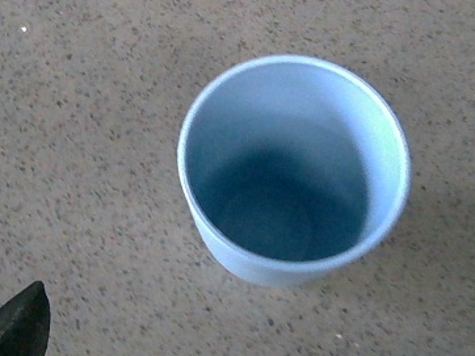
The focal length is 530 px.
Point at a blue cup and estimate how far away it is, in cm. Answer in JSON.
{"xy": [294, 154], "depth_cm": 25.1}
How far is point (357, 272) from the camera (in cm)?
26.9
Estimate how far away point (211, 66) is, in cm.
31.2
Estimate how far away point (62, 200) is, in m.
0.282
